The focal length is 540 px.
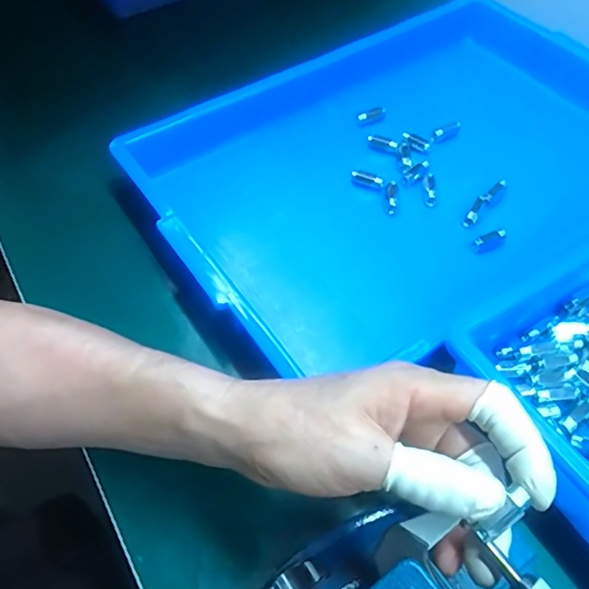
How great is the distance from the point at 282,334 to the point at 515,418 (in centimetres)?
18.0

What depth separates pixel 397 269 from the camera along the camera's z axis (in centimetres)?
40.8

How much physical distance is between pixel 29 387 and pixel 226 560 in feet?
0.474

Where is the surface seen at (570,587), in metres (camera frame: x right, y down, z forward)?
(0.146, 0.155, 0.284)

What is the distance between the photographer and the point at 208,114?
0.455 meters

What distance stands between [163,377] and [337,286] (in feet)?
0.568

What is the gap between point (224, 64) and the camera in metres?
0.760

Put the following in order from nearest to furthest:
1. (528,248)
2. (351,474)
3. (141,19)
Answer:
1. (351,474)
2. (528,248)
3. (141,19)

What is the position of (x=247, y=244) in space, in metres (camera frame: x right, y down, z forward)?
(-0.037, -0.039, 0.422)

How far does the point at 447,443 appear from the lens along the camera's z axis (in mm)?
252

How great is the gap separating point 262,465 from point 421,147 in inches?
13.15

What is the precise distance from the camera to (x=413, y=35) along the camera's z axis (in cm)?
52.6

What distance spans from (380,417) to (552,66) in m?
0.448

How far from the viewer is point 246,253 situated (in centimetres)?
41.6

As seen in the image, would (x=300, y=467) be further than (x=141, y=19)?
No

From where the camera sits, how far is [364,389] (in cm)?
24.1

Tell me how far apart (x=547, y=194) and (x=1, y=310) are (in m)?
0.408

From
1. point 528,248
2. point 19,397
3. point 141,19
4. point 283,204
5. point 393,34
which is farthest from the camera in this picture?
point 141,19

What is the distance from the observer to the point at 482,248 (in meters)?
0.409

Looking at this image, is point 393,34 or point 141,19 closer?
point 393,34

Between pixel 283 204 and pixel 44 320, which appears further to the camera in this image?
pixel 283 204

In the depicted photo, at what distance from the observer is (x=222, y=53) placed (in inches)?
29.32

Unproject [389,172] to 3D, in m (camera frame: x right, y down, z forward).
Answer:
(0.081, -0.105, 0.458)
